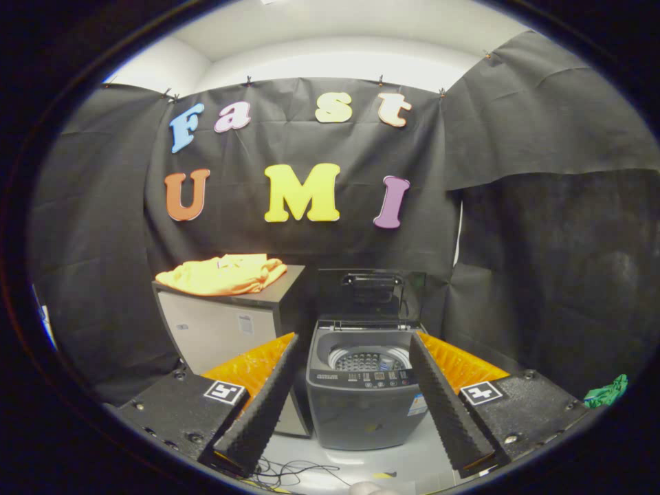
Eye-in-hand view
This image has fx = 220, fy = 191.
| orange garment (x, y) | (223, 273) |
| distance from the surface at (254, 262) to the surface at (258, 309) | 0.229 m |
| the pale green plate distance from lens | not in this picture |
